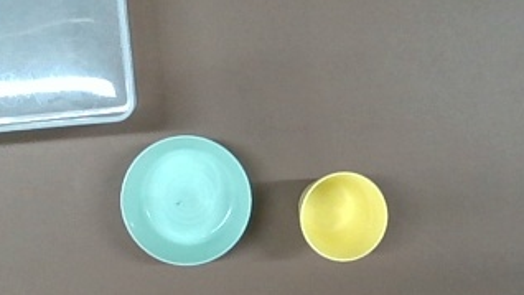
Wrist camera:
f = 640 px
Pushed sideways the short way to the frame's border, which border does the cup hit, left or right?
Right.
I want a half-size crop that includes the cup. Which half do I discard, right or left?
Left.
